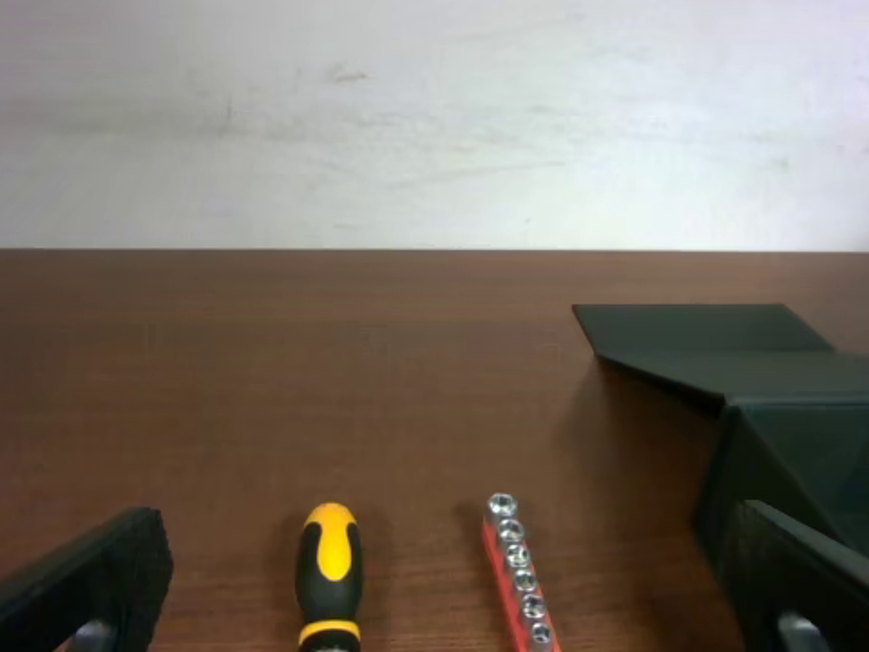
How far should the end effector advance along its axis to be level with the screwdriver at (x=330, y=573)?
4.2 inches
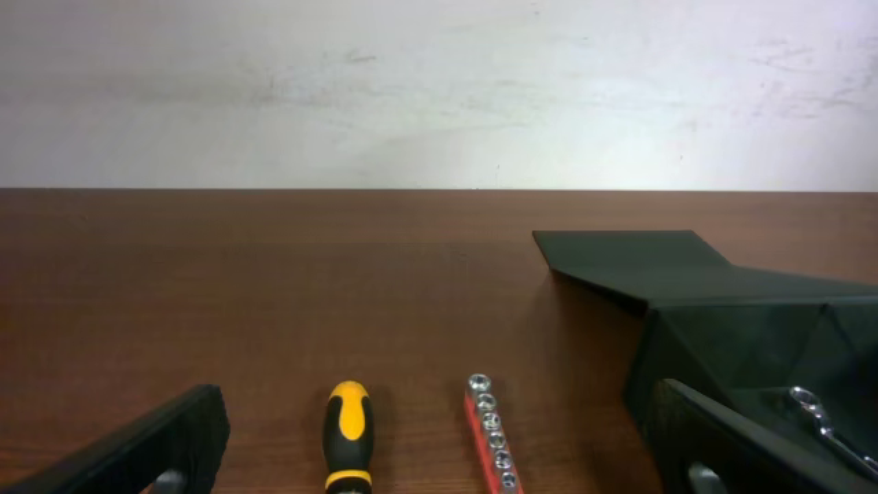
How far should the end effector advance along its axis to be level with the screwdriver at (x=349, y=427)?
4.3 inches
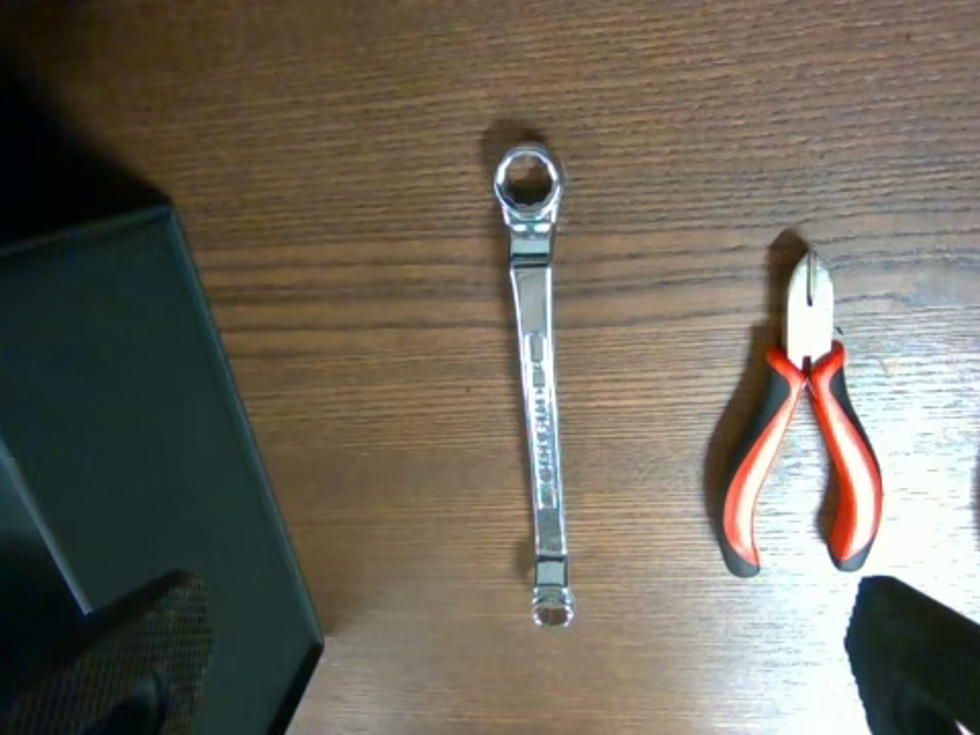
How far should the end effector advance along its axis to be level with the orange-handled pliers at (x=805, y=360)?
4.1 inches
